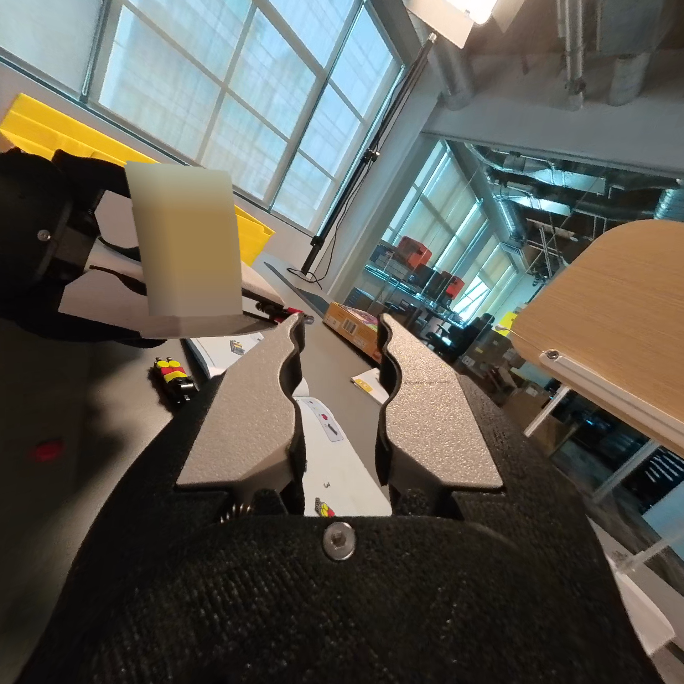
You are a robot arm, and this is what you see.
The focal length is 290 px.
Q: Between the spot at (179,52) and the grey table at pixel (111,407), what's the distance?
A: The grey table at pixel (111,407) lies at a distance from the spot at (179,52) of about 310 centimeters.
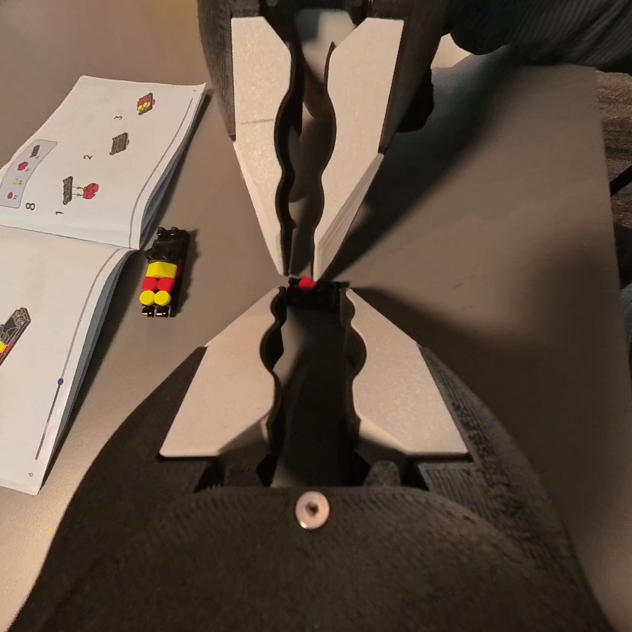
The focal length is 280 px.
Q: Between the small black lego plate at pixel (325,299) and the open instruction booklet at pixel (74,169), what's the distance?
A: The open instruction booklet at pixel (74,169) lies at a distance from the small black lego plate at pixel (325,299) of about 18 centimeters.
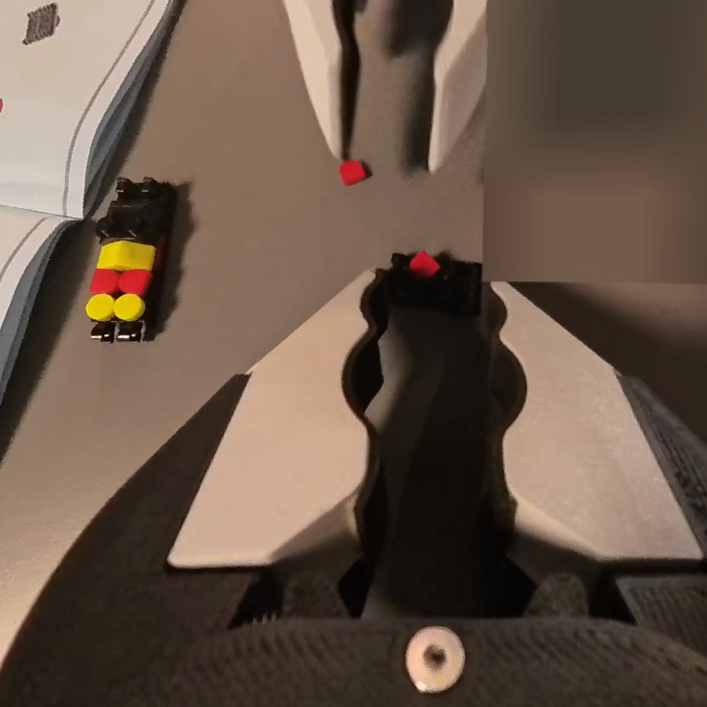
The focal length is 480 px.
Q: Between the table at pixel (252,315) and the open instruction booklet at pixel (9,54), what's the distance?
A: The open instruction booklet at pixel (9,54) lies at a distance from the table at pixel (252,315) of about 13 centimeters.
